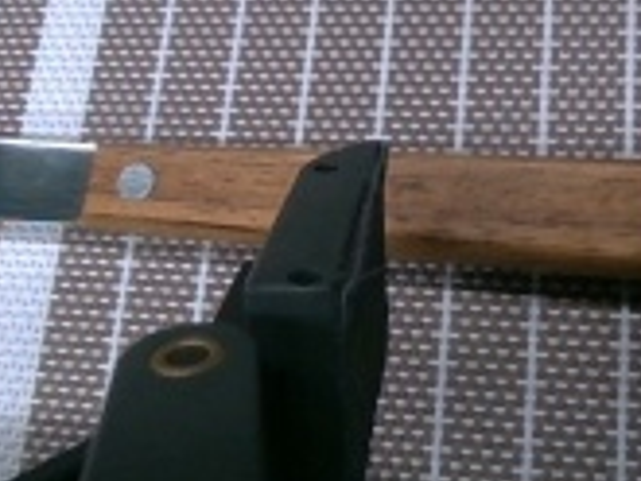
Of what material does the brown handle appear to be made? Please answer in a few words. It appears to be wood.
Which is closer to the camera if you compare the knife near (223, 195) and the point at (64, 323)? Tell me briefly. The nearer one is the knife near (223, 195).
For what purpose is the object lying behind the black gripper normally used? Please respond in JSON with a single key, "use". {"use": "cutting"}
Report the point-to-point distance between the knife near (223, 195) and the point at (79, 428). I need it in mm. Tell me briefly. Somewhere around 50 mm.
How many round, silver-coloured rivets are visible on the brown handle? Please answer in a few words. One rivet.
The point at (285, 67) — depth (mm)? Tell me briefly. About 138 mm.
